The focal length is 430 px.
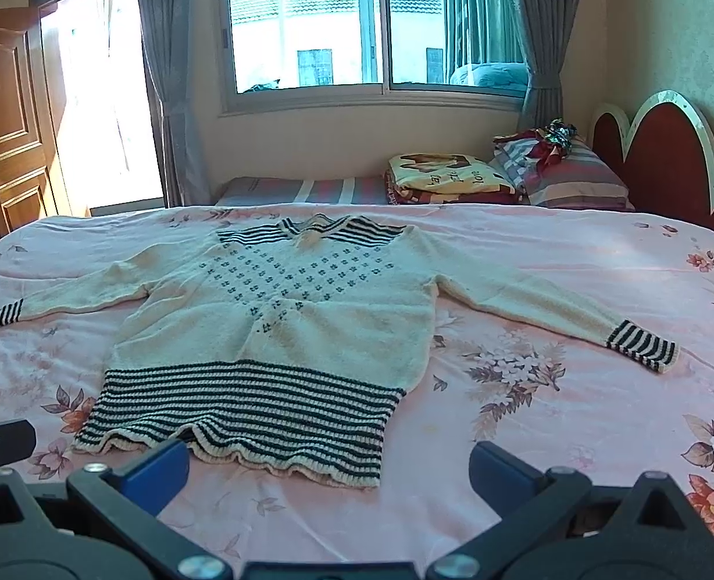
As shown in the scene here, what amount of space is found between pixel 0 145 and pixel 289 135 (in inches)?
67.10

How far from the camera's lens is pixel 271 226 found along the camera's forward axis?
2.582ft

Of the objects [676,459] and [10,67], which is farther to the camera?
[10,67]

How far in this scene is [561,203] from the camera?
1.557 m

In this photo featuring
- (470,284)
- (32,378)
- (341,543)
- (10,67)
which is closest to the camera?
(341,543)

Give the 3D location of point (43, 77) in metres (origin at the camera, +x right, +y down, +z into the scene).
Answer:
(-1.944, -1.452, 1.981)

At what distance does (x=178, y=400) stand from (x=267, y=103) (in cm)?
217.3

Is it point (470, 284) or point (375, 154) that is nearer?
point (470, 284)

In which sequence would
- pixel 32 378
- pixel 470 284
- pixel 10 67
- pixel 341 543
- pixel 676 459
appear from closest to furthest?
1. pixel 341 543
2. pixel 676 459
3. pixel 32 378
4. pixel 470 284
5. pixel 10 67

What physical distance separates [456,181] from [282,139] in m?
1.054

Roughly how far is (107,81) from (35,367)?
339.9 centimetres

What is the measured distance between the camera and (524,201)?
5.480 feet

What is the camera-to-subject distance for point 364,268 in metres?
0.639

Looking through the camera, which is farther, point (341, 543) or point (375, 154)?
point (375, 154)

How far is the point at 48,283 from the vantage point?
2.142 ft

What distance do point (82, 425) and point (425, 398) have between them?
347mm

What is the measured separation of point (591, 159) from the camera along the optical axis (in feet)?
5.235

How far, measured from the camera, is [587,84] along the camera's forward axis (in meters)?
1.979

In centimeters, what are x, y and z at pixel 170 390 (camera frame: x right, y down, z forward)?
(-19.2, 10.0, 40.7)

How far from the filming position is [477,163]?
1972 millimetres

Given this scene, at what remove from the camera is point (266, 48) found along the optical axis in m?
2.187

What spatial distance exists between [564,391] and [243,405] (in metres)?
0.322

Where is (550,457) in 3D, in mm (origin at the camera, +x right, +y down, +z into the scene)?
(171, 139, 328)
